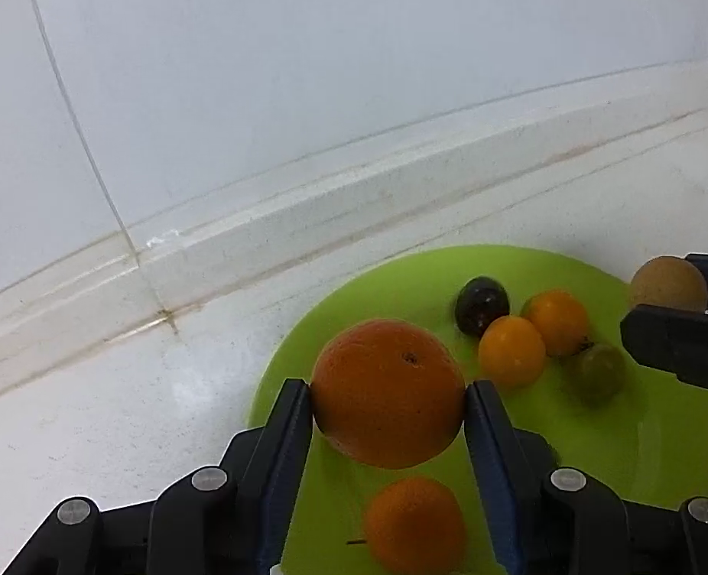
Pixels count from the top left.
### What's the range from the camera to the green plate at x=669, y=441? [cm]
~16.7cm

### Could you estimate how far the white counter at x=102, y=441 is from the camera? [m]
~0.224m

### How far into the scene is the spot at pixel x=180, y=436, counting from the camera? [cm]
~22.3cm

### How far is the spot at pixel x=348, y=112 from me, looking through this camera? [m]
~0.271m

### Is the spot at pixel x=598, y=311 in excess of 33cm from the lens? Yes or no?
No

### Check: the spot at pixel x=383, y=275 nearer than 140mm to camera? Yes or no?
No

